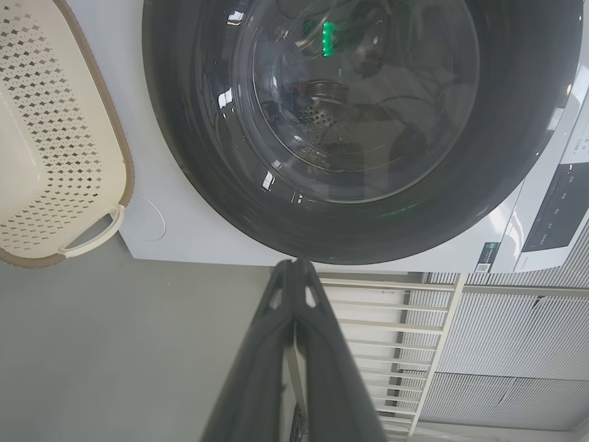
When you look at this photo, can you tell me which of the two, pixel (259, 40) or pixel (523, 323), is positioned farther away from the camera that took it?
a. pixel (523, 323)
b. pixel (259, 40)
a.
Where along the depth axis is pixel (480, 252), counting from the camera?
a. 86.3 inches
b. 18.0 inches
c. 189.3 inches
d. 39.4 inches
b.
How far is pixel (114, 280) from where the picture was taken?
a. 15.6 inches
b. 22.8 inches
b.
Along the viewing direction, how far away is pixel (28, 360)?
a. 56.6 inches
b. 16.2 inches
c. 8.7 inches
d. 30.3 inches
b.
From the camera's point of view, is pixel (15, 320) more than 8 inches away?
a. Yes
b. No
a.
